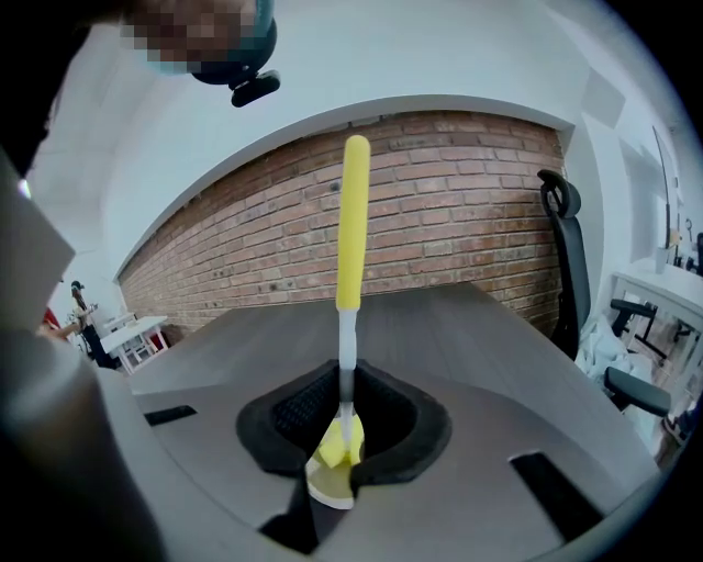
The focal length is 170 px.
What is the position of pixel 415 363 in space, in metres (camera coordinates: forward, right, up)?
(0.280, 0.123, -0.162)

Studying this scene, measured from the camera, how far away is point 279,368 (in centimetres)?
33.0

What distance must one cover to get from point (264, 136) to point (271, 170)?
0.547 feet

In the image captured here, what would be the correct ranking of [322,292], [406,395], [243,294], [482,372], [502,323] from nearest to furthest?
[406,395] → [482,372] → [502,323] → [322,292] → [243,294]

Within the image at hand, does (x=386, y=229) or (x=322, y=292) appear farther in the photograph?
(x=322, y=292)

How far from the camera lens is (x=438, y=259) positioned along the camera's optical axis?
583mm

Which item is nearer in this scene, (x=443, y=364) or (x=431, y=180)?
(x=443, y=364)

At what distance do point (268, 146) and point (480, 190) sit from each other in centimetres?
82.2

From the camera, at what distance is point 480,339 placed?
0.286 meters

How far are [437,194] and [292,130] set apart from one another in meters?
0.564

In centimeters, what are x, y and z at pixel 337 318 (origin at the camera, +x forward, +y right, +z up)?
(51.9, -4.0, -13.2)

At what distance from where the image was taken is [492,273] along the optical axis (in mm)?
554

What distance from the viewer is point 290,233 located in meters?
0.658

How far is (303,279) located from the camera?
2.306ft

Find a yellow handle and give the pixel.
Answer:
(352, 221)

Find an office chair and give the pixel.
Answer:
(566,254)

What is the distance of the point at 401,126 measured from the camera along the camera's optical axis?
0.473 metres

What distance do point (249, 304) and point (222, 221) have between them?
0.461m

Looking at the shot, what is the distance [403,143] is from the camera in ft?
1.614
